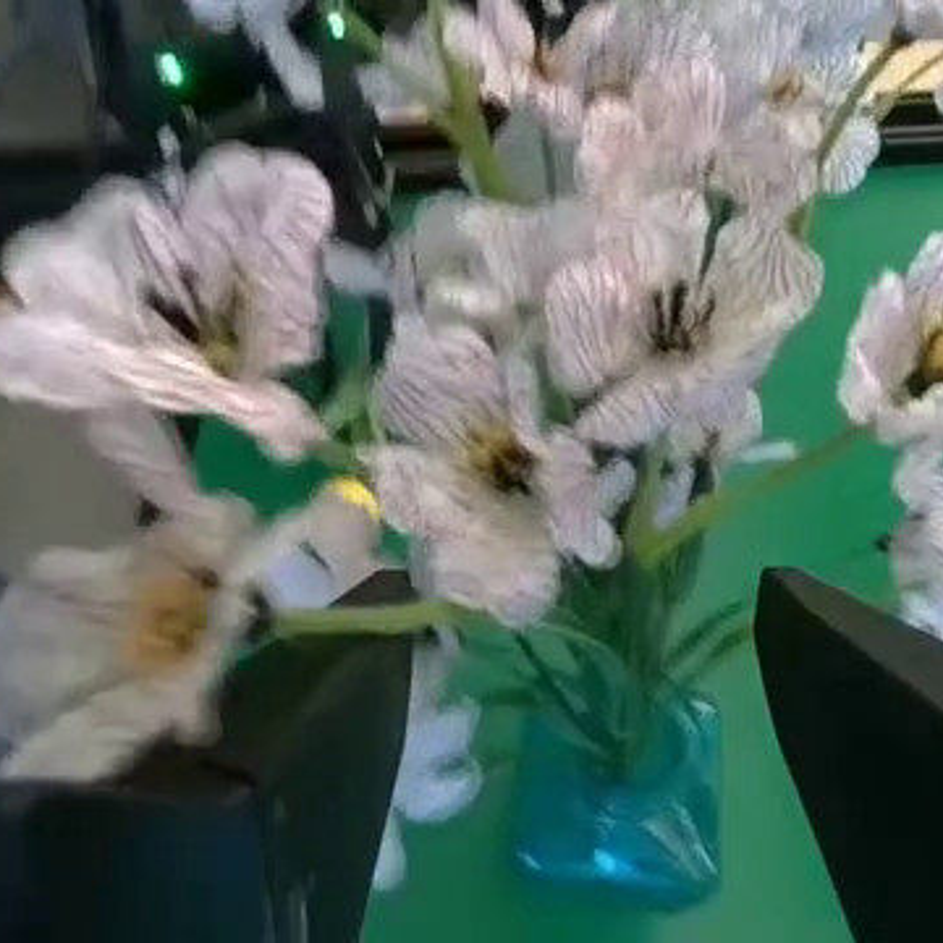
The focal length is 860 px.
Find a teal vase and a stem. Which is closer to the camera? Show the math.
Teal vase: at (619, 829), depth ≈ 27.2 cm
Stem: at (349, 619), depth ≈ 8.8 cm
Compare the depths: 8.8 < 27.2
Closer: stem
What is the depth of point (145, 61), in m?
0.373
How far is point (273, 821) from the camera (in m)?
0.061
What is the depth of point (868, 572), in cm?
43.2
